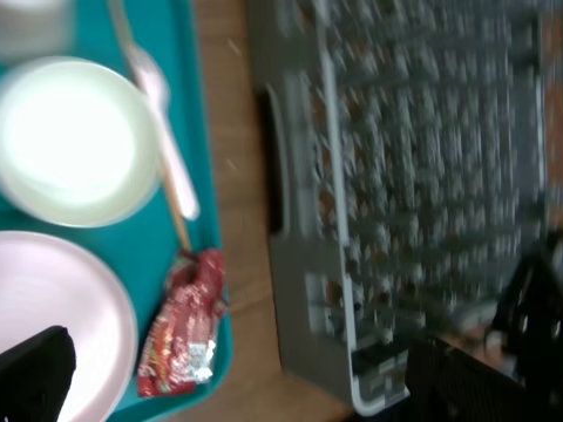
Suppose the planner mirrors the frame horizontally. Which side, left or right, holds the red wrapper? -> right
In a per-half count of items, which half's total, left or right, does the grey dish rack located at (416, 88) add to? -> right
